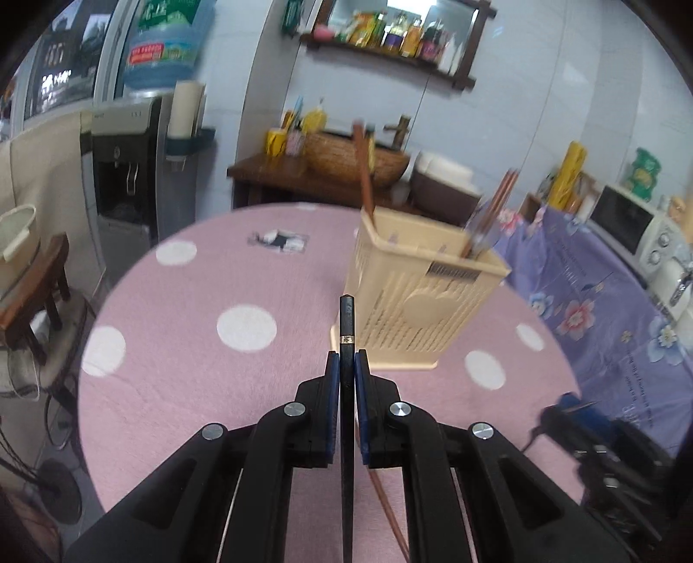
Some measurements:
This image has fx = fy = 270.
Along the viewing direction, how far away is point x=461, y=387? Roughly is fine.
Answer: 30 cm
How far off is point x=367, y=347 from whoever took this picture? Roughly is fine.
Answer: 27 cm
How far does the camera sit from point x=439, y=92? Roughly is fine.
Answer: 88 cm
